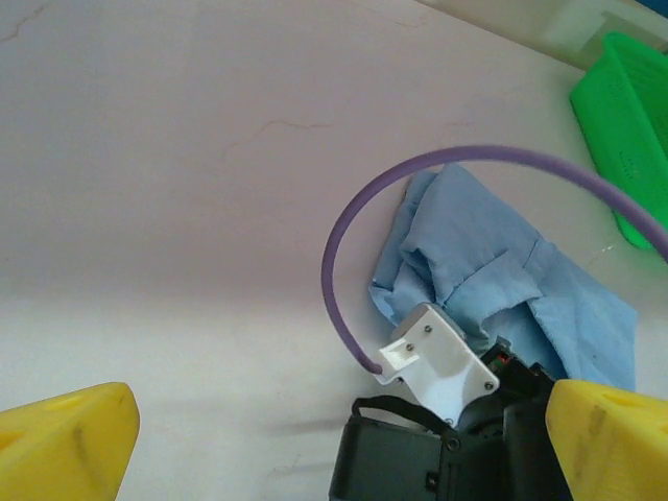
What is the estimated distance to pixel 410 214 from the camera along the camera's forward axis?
0.400 meters

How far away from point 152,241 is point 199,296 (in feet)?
0.177

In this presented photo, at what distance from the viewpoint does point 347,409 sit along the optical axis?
318mm

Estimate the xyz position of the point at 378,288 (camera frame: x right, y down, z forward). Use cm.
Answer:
(3.8, 3.3, 35.4)

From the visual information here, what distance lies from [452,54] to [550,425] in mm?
591

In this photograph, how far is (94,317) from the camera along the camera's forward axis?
26.8 cm

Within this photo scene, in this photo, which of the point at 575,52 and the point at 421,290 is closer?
the point at 421,290

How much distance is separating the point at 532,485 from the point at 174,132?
0.341 m

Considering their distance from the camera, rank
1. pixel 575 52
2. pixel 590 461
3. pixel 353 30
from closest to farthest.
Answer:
pixel 590 461, pixel 353 30, pixel 575 52

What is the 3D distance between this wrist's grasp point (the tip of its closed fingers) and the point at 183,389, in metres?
0.217

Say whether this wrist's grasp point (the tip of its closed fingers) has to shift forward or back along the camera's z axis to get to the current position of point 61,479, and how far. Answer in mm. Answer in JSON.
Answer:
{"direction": "back", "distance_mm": 23}

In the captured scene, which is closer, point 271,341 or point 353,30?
point 271,341

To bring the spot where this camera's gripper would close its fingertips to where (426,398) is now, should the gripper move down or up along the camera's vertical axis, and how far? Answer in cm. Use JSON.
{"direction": "down", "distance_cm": 6.3}

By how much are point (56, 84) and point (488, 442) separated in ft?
1.265

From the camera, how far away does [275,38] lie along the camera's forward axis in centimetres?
44.0

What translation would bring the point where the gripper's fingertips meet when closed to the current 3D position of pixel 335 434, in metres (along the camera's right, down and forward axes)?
(-0.001, 0.104, 0.213)

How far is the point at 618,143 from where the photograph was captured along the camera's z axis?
608mm

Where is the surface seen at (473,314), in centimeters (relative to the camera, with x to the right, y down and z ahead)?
(12.1, 5.6, 35.6)

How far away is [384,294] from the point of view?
1.139 feet

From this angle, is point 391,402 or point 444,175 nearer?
point 391,402

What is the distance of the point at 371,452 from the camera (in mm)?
193

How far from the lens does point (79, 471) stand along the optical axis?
7.6cm

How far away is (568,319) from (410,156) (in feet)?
0.778

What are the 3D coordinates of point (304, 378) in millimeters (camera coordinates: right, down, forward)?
(-23, 98, 313)

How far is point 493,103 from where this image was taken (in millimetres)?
575

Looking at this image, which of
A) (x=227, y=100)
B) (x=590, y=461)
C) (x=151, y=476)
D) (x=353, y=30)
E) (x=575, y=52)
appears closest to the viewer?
(x=590, y=461)

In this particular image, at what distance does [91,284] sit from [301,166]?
20.2cm
